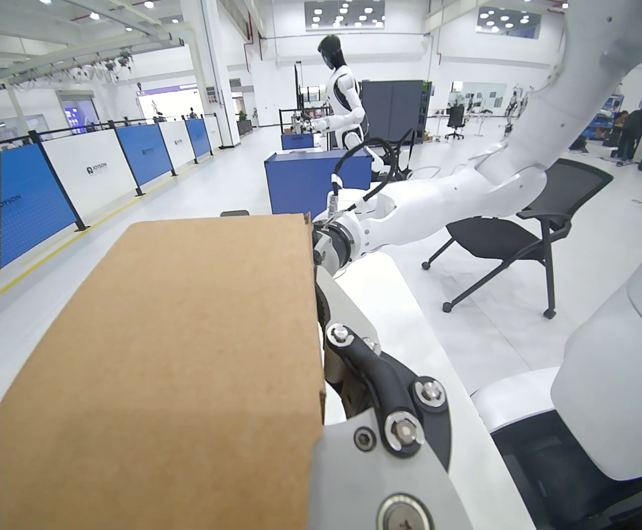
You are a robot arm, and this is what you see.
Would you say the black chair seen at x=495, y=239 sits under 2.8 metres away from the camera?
yes
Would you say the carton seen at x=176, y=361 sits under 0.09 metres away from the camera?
yes
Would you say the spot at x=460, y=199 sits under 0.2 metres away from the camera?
no
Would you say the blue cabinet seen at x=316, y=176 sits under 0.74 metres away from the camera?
no
